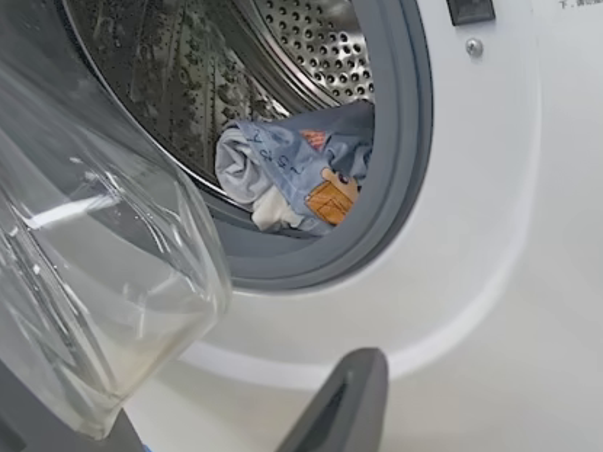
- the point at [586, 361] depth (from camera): 37.4 cm
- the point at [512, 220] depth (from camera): 36.6 cm
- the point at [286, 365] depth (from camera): 53.9 cm
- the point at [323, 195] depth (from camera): 48.7 cm
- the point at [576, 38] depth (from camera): 28.9 cm
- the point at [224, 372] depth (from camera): 56.1 cm
